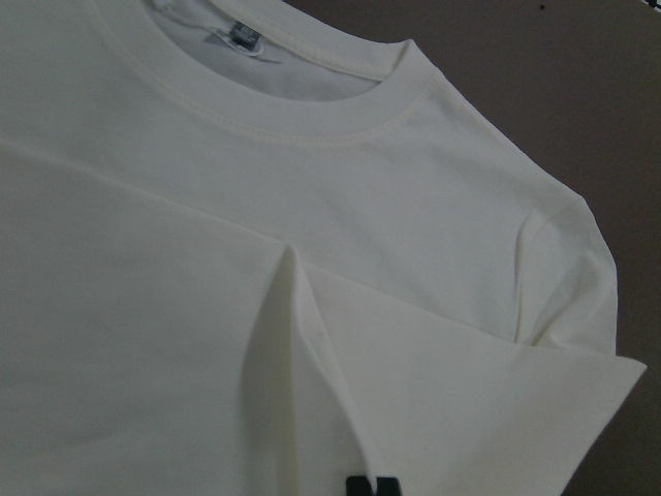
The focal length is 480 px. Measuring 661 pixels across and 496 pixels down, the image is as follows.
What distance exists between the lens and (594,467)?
0.244m

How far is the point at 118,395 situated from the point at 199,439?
0.034 metres

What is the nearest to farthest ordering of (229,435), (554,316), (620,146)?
(229,435) → (554,316) → (620,146)

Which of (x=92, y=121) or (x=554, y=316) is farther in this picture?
(x=554, y=316)

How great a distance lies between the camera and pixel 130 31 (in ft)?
0.729

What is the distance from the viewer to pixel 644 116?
13.98 inches

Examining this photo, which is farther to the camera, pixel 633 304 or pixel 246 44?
pixel 633 304

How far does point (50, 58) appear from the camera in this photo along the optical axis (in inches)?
8.05

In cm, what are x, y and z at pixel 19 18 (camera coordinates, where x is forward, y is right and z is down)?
(20.5, -13.5, -9.9)

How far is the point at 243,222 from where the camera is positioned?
214 mm

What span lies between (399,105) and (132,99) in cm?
13.9

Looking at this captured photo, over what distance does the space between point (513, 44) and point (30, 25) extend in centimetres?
28.3

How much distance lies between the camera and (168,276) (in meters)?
0.194

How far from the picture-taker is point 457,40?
304mm

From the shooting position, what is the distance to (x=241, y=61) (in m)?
0.239

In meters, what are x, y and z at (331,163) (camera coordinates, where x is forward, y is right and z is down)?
(0.241, 0.000, -0.042)

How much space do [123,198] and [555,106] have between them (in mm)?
276

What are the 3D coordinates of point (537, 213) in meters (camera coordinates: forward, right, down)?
(0.283, 0.122, -0.020)

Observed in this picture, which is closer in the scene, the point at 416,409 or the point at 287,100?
the point at 416,409

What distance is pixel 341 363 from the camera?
0.209 m

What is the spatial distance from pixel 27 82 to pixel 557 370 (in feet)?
0.932

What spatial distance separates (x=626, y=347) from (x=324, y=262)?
7.50 inches

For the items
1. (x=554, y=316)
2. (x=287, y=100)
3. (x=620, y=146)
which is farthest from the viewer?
(x=620, y=146)
